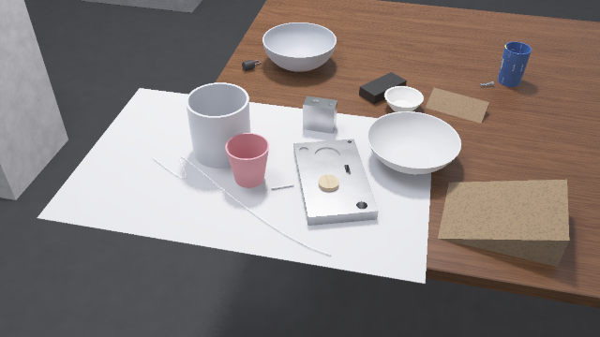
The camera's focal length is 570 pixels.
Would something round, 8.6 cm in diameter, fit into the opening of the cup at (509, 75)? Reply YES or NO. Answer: NO.
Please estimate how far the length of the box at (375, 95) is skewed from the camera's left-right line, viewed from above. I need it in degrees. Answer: 39
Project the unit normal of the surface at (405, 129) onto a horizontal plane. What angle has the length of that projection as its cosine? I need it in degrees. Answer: 45
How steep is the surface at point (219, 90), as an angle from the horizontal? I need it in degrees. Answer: 90
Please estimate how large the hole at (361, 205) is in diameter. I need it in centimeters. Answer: 2.1
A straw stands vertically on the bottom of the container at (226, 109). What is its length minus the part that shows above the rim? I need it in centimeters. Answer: 12.4
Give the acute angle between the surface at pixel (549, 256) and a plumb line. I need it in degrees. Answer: 0
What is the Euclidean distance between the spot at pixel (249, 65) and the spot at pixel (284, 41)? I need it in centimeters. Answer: 13.7
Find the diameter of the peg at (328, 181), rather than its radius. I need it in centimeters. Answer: 3.9
